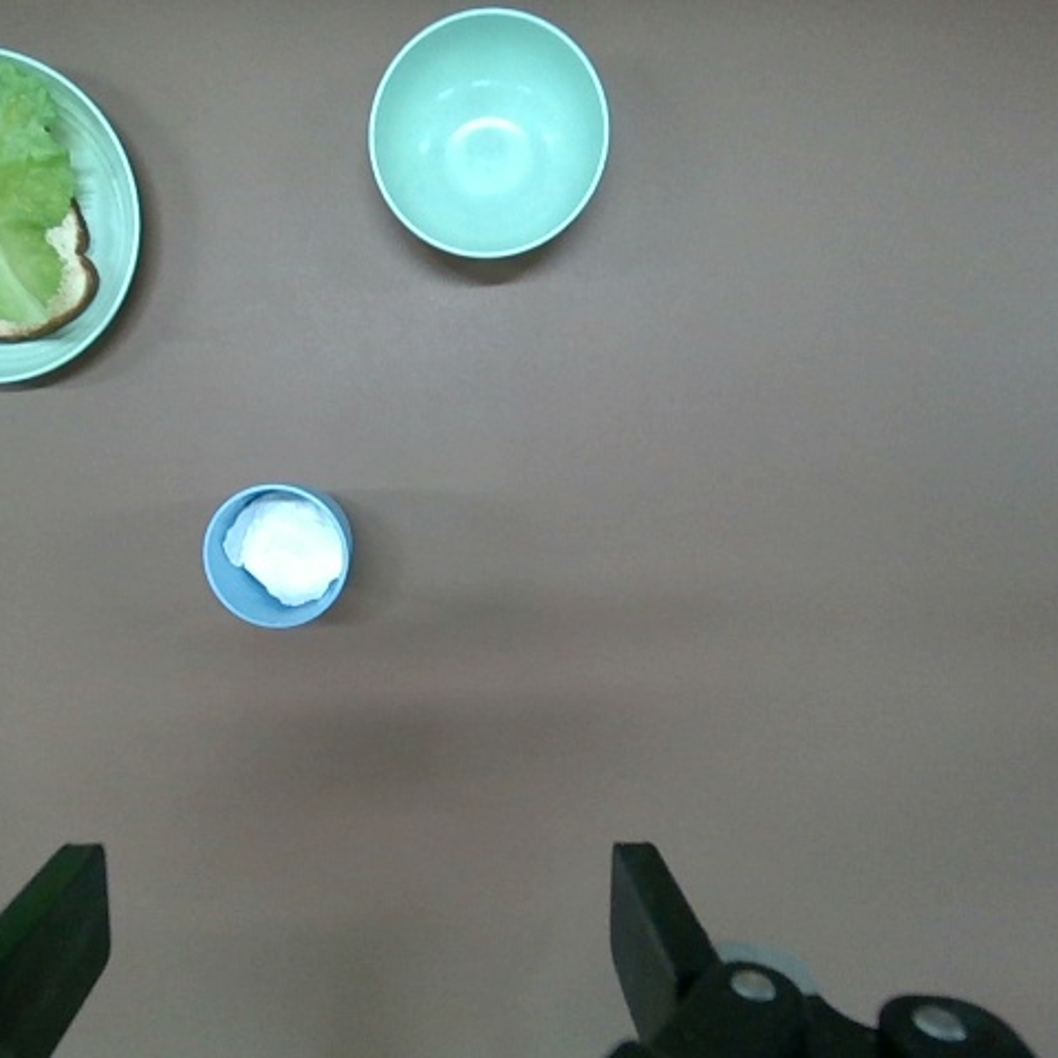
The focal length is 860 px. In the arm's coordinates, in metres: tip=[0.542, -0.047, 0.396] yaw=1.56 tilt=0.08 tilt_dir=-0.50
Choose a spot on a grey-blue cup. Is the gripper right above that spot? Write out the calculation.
Grey-blue cup: pixel (241, 594)
Spot straight below the gripper: (425, 534)
Offset right in the picture: about -0.110 m
Offset up in the picture: about -0.025 m
Picture right, in the arm's axes = (cos(yaw), sin(yaw)) = (cos(1.56), sin(1.56)) = (0.011, 1.000)
Picture up, in the arm's axes = (-sin(yaw), cos(yaw)) = (-1.000, 0.011)
Move = offset right * picture right + offset up * picture up = -0.110 * (0.011, 1.000) + (-0.025) * (-1.000, 0.011) = (0.024, -0.110) m
Goal = tip + move = (0.542, -0.047) + (0.024, -0.110) = (0.566, -0.157) m
Distance to move = sqrt(0.024^2 + (-0.110)^2) = 0.113 m
Lined up (within 0.02 m)? 0.113 >= 0.02, so no
